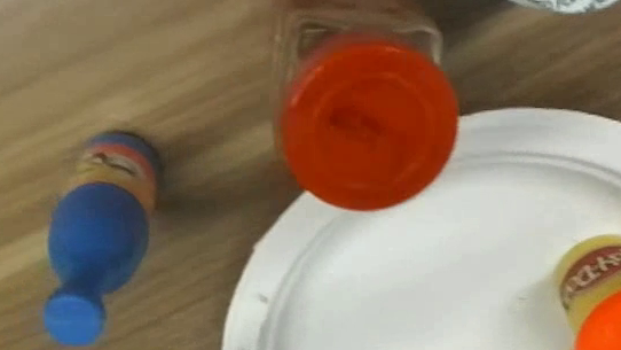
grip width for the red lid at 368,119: 0.043 metres
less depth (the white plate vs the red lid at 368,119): the red lid
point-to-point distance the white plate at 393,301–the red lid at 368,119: 0.159 metres
